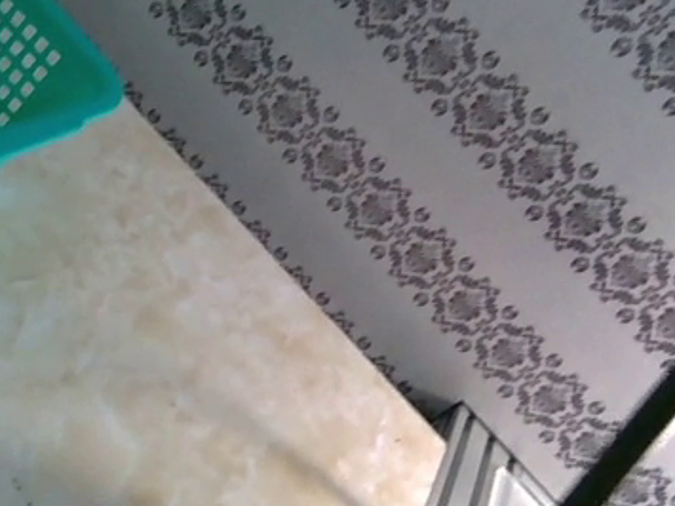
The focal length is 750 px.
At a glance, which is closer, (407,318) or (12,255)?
(12,255)

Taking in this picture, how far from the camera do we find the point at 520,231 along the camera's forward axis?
646mm

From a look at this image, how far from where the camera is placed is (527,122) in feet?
2.00

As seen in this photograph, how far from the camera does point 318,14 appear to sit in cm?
63.6

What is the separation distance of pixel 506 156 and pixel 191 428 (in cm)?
33.9

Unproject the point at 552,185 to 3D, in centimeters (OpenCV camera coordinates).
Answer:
(17.7, -5.5, 62.2)

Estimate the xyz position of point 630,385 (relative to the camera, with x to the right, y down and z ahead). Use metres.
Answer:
(0.260, 0.118, 0.662)

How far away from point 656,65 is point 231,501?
0.44 m

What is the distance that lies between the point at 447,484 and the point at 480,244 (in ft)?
0.68

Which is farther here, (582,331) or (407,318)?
(407,318)

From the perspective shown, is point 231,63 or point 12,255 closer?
point 12,255

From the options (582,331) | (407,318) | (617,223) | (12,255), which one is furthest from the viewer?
(407,318)

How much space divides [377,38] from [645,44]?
0.21 metres

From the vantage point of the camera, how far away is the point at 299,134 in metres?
0.68

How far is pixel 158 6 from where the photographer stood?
680 millimetres

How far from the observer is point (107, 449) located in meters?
0.42

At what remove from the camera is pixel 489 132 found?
2.045ft

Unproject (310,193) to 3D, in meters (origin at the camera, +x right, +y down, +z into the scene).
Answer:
(-0.025, -0.055, 0.698)

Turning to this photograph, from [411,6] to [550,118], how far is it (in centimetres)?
14.3

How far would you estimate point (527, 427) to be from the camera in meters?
0.71

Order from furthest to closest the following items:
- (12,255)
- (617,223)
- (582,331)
(582,331)
(617,223)
(12,255)

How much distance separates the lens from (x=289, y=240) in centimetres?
72.2

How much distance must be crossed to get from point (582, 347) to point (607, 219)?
0.396 ft
